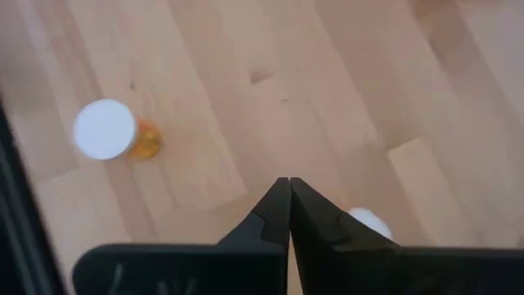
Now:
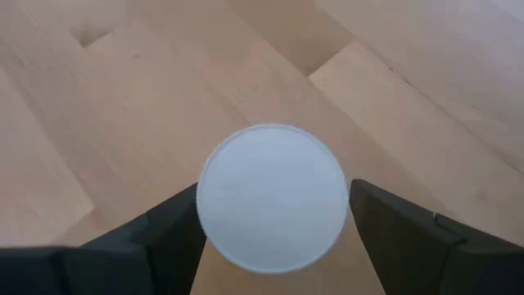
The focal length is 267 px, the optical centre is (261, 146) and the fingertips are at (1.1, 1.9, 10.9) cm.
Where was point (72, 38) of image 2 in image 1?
[247, 76]
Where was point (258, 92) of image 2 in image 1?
[354, 151]
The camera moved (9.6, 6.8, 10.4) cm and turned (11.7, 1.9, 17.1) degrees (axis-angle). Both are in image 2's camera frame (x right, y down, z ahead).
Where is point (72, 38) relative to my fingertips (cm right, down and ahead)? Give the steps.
Match in image 1: (247, 76)
Lens distortion: small
With the camera's turn undone = (247, 76) rotated by (-11.7, -1.9, -17.1) degrees = (227, 139)
Parallax in x = 227 - 72 = 155 px
Pixels from centre = 227 - 261 = -34 px
Depth = (focal length * move right - pixels from centre * move ahead) / parallax = (267 * 9.6 - (-34) * 10.4) / 155 = (2563.2 - (-353.6)) / 155 = 2916.8 / 155 = 18.8 cm
Right of the camera: about -13.5 cm
Down from the camera: about -7.7 cm
Offset = (right, down, depth) - fingertips = (-13.5, -7.7, 18.8) - (1.1, 1.9, 10.9) = (-14.6, -9.6, 7.9) cm
Is that point where the fingertips would close? no
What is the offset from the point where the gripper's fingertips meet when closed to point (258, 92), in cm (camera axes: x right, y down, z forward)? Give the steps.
Match in image 1: (354, 151)
Lens distortion: small
With the camera's turn undone = (354, 151) rotated by (-11.7, -1.9, -17.1) degrees = (351, 179)
Parallax in x = 351 - 258 = 93 px
Pixels from centre = 351 - 261 = 90 px
Depth = (focal length * move right - pixels from centre * move ahead) / parallax = (267 * 9.6 - 90 * 10.4) / 93 = (2563.2 - 936) / 93 = 1627.2 / 93 = 17.5 cm
Right of the camera = (x - centre x) * depth / focal length = (258 - 261) * 17.5 / 267 = -0.2 cm
Down from the camera = (y - centre y) * depth / focal length = (92 - 146) * 17.5 / 267 = -3.5 cm
Offset = (right, down, depth) - fingertips = (-0.2, -3.5, 17.5) - (1.1, 1.9, 10.9) = (-1.3, -5.4, 6.6) cm
Is that point where the fingertips would close? no
